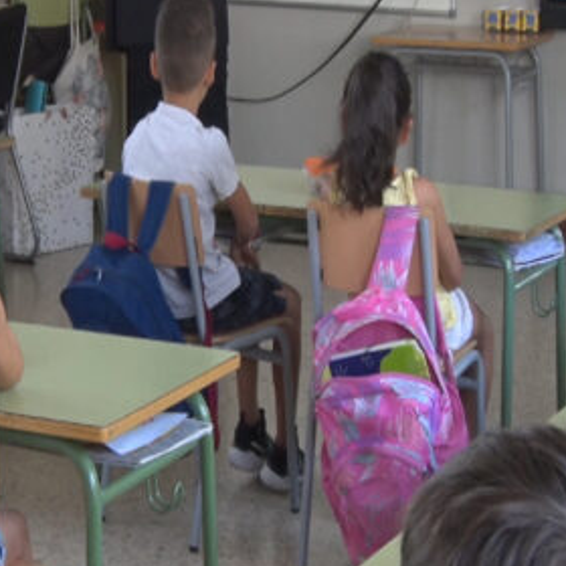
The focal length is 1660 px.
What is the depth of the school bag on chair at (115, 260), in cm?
345.1
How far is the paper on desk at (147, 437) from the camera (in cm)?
262.4
